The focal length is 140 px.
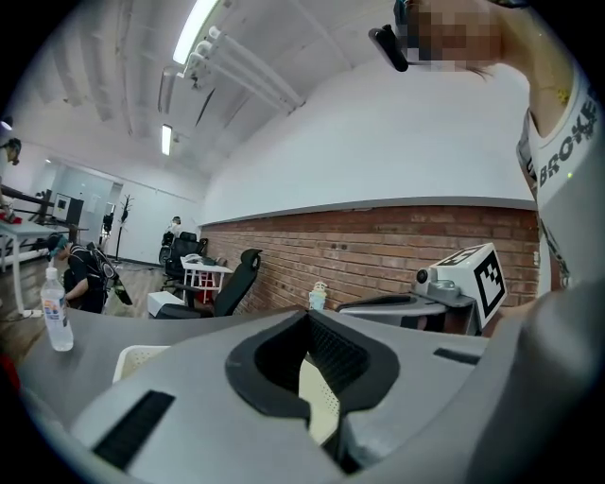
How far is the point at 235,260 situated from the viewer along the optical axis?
172.8 cm

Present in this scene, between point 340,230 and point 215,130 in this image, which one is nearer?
point 340,230

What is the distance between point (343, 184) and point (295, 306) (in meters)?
0.832

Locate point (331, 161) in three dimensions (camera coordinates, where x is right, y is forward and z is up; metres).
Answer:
(0.183, 0.859, 0.520)

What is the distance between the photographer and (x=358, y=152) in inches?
28.99

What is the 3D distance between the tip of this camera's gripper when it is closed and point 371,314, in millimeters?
57

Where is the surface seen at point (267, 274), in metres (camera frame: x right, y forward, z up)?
(-0.329, 1.256, -0.312)

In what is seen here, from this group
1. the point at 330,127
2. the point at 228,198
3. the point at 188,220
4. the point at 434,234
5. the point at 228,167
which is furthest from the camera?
the point at 188,220

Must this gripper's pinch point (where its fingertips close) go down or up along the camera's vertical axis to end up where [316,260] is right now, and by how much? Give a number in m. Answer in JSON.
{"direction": "down", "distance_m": 0.082}

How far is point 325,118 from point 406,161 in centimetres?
84.5

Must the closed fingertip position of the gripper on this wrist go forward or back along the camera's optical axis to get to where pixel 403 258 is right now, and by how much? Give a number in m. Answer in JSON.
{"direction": "forward", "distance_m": 0.508}

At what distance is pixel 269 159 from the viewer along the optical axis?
4.679ft

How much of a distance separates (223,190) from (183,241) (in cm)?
128.6

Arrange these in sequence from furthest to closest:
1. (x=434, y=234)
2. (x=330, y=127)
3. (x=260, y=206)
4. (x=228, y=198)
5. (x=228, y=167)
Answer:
(x=228, y=167)
(x=228, y=198)
(x=260, y=206)
(x=330, y=127)
(x=434, y=234)

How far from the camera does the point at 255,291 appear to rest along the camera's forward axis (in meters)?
1.325

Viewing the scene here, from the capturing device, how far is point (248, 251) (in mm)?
1184

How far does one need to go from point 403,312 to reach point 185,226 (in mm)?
4946

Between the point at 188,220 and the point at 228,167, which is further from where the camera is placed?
the point at 188,220

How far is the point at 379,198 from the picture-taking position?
0.621 m

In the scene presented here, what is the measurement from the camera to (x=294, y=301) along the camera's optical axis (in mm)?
997

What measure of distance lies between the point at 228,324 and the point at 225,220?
71.99 inches

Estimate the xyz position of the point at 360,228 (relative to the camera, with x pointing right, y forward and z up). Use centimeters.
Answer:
(33.2, 79.4, 7.0)

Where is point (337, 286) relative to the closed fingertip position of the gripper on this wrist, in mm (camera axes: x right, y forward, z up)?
(197, 701, -223)

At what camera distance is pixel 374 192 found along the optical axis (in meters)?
0.641

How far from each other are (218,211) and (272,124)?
1.671 metres

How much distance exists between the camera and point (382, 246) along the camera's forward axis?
0.696 meters

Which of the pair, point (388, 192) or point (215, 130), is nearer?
point (388, 192)
